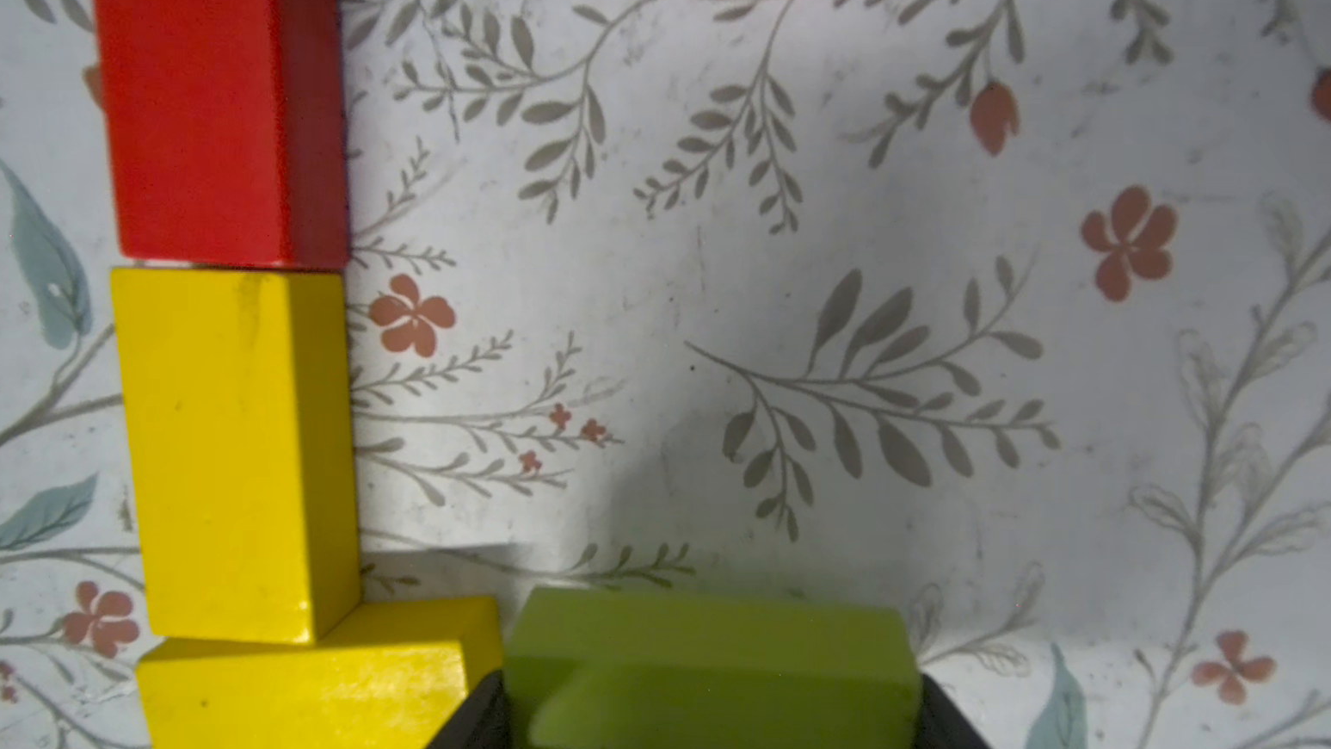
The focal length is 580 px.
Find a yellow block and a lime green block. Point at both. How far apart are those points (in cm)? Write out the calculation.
Yellow block: pixel (231, 341), depth ≈ 9.5 cm
Lime green block: pixel (695, 707), depth ≈ 8.2 cm
Gap across the image ≈ 9.1 cm
Depth gap = 9.5 − 8.2 = 1.3 cm
Distance = √(gap across the image² + depth gap²) = √(9.1² + 1.3²) = 9.2 cm
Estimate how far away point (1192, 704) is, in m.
0.12
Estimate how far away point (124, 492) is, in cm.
11.8
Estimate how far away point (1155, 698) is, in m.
0.12
